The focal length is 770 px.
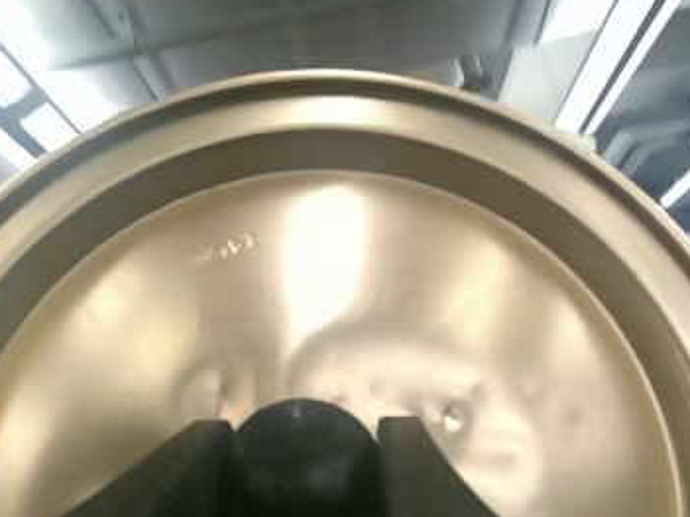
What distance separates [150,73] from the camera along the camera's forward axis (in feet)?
8.55

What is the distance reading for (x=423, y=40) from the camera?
2.70 meters

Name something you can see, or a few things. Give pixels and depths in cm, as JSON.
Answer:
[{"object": "gold lid", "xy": [329, 293], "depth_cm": 15.1}]

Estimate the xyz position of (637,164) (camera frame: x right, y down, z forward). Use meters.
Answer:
(1.584, -0.511, 4.058)

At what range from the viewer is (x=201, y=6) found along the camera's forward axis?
2.31 m

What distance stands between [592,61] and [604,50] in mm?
106

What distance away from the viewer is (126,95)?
8.899 ft

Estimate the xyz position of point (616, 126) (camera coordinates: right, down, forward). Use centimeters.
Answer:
(140.6, -68.3, 390.2)

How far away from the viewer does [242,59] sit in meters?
2.63

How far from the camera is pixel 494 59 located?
3.16 metres

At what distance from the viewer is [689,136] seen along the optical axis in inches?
159.76

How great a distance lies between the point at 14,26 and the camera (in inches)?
89.05

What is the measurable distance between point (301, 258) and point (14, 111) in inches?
93.38
